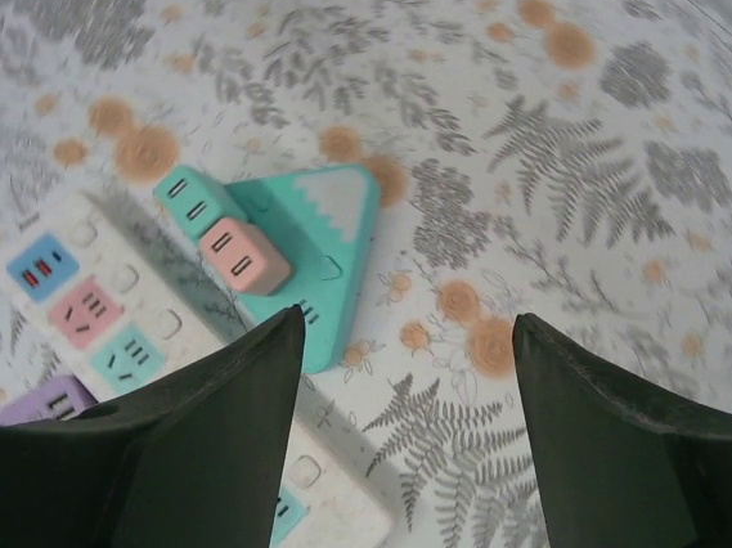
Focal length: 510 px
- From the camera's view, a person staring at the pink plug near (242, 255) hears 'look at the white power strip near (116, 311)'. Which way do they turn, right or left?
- left
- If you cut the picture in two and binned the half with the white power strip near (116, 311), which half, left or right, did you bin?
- left
